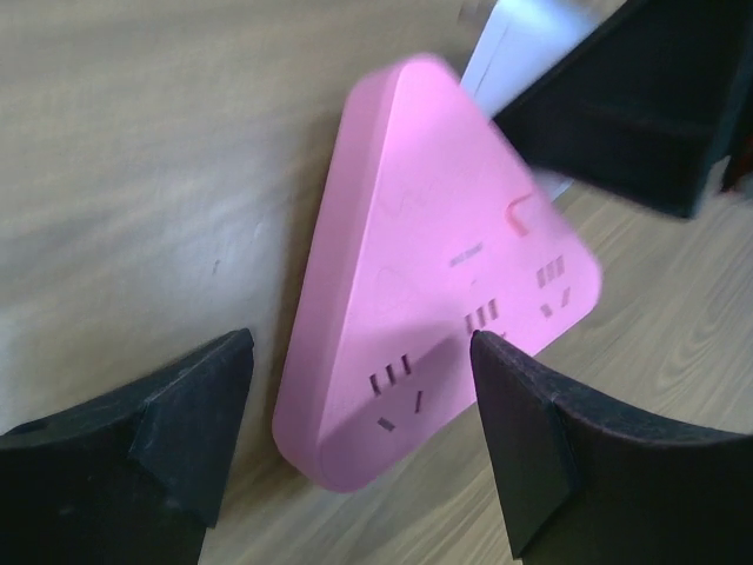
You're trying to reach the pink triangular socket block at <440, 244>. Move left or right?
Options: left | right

right

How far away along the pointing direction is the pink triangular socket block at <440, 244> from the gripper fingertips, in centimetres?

1.9 centimetres.

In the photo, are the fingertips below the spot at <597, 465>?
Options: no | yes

no

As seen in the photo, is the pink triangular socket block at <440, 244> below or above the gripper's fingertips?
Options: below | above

above

